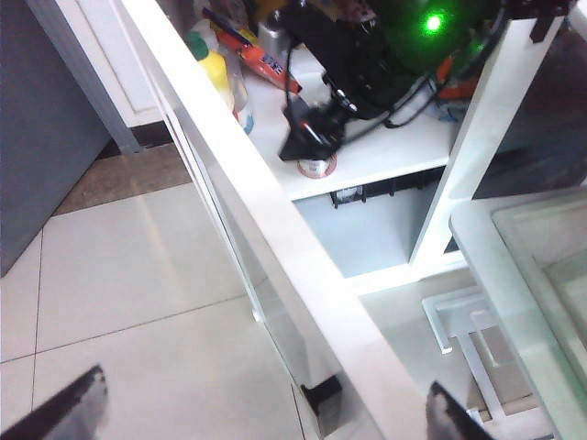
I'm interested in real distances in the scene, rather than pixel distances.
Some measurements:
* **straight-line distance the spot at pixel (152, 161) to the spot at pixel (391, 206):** 81.9cm
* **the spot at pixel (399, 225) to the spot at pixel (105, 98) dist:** 94.8cm
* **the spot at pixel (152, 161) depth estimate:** 142.8cm
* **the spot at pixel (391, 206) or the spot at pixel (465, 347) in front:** the spot at pixel (465, 347)
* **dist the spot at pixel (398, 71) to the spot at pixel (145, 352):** 98.5cm
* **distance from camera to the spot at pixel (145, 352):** 106.9cm
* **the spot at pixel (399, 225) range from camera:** 114.6cm
